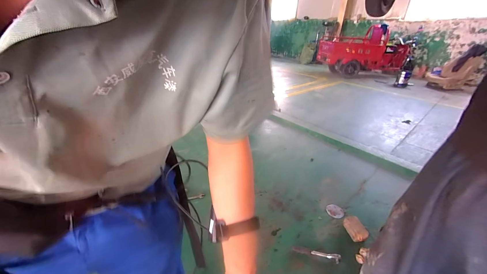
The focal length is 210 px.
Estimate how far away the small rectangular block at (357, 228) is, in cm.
128.4
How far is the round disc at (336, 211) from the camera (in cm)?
143.8
